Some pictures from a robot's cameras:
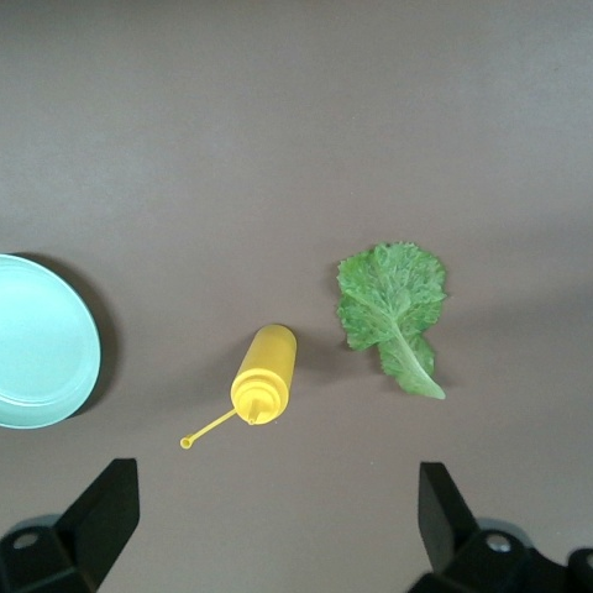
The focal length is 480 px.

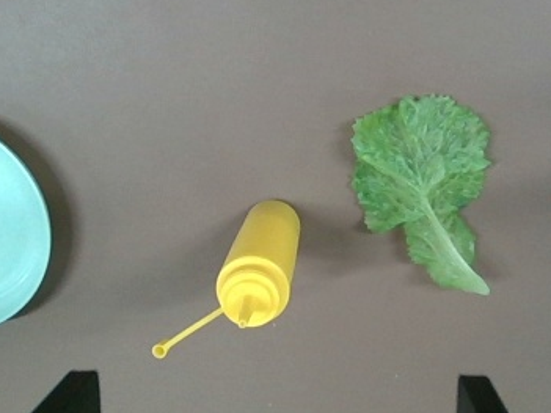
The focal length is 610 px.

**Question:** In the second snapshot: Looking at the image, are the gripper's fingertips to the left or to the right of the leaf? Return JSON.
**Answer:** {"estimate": "left"}

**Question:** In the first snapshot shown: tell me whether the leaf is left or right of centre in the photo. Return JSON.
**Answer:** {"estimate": "right"}

